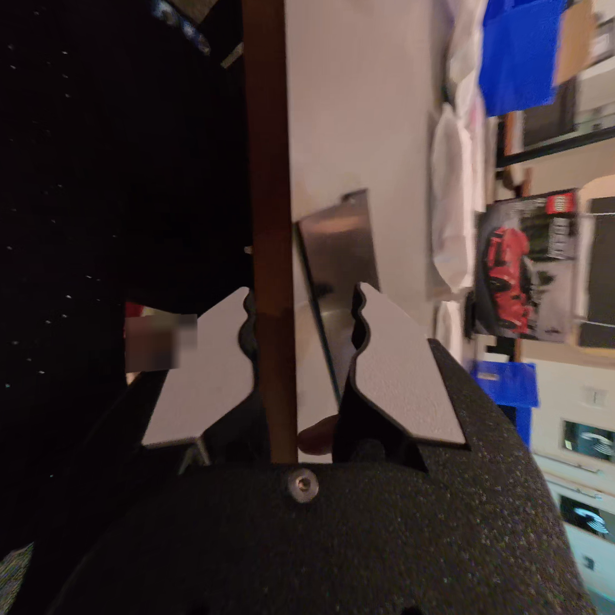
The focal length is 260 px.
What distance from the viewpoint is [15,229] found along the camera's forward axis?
8.5cm

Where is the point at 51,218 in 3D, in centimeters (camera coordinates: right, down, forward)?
(-9.3, -3.3, 9.4)

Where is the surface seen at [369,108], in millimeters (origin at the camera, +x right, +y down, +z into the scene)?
(41, -134, 174)

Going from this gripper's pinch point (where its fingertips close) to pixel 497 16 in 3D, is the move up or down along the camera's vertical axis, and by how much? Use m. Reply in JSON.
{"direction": "up", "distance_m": 0.370}

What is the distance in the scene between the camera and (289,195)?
12.2 centimetres

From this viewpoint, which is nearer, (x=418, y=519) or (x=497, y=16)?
(x=418, y=519)

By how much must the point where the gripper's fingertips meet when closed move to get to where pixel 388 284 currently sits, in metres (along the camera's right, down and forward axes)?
(0.066, -0.009, 0.064)

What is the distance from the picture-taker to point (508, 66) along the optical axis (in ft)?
1.369

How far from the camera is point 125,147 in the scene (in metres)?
0.128

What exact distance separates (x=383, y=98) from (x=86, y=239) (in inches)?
8.25

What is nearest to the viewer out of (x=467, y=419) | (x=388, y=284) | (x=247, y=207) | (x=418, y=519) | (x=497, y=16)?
(x=418, y=519)

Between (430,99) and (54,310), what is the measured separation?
355 millimetres

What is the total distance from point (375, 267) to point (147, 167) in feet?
0.502

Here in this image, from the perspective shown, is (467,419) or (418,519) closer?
(418,519)

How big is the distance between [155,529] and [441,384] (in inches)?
2.88

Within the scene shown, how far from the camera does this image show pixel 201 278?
0.557ft

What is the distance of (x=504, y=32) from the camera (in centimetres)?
35.6

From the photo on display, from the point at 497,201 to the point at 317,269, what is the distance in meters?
0.550

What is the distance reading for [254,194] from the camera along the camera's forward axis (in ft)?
0.443

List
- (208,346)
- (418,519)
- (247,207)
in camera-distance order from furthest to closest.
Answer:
(247,207) → (208,346) → (418,519)

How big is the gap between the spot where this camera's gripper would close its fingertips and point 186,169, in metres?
0.107

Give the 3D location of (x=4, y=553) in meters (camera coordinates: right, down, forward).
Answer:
(-0.112, 0.091, 0.095)

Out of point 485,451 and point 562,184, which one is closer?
point 485,451

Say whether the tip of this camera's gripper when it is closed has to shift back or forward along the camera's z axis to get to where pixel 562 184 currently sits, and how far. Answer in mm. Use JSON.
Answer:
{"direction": "forward", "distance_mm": 3788}

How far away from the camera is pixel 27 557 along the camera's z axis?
0.358 feet

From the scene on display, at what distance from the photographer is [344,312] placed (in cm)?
16.1

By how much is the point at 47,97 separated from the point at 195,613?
0.518ft
